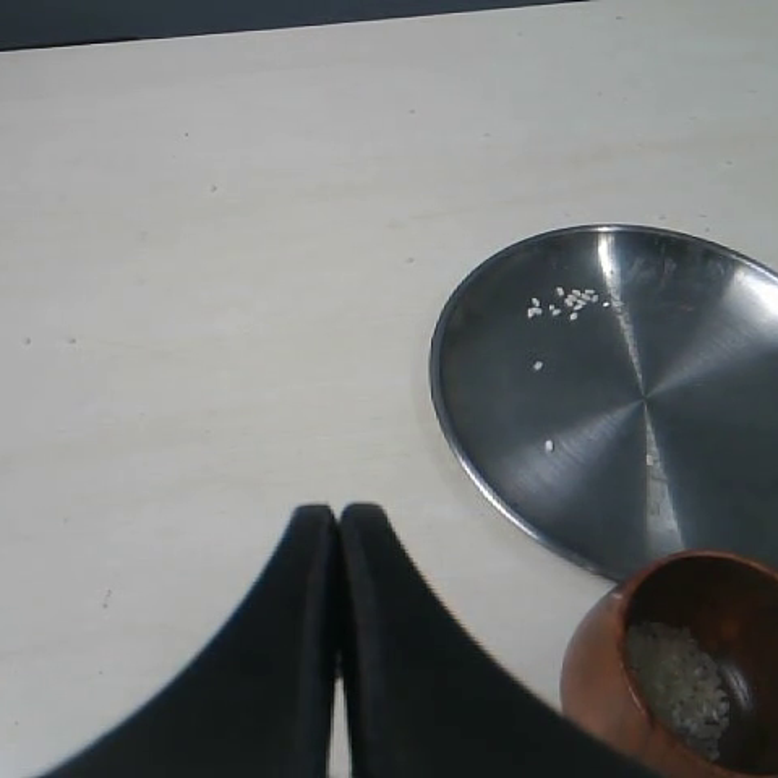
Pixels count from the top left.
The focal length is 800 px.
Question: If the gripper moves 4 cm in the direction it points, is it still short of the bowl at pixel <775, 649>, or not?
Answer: Yes.

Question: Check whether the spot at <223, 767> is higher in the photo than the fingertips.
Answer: No.

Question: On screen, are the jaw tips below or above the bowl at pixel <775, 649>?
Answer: Above.

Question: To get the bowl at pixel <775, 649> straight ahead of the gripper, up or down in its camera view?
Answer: Down.

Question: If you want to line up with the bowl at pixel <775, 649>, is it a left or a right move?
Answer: Right.

